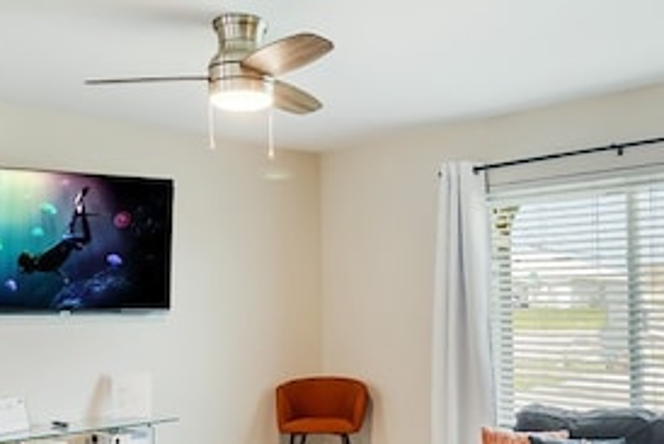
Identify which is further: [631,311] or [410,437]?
[410,437]

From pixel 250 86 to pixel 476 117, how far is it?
205cm

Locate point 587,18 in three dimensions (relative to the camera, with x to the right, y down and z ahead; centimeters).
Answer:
(94, -74, 312)

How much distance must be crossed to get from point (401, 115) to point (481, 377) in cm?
153

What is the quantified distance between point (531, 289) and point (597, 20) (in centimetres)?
177

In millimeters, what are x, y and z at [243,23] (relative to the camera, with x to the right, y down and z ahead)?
(-314, -696, 3019)

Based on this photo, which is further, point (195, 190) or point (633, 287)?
point (195, 190)

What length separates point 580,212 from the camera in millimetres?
4332

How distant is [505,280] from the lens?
4.63 meters

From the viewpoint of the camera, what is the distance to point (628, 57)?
3588 millimetres

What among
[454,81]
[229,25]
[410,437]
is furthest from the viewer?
[410,437]

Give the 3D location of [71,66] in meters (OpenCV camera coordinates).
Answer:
(-1.13, -0.66, 3.66)

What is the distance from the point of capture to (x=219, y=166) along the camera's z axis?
5152mm

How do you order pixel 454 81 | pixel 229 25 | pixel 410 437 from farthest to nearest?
pixel 410 437, pixel 454 81, pixel 229 25

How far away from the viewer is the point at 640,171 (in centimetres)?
407

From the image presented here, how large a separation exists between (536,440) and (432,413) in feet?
4.44

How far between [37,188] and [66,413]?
1.20 m

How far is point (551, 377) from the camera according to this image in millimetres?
4369

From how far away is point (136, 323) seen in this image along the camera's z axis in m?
4.65

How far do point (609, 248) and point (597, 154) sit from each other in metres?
0.49

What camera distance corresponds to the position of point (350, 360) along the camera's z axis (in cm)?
541

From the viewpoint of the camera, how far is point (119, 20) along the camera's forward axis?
3097 mm
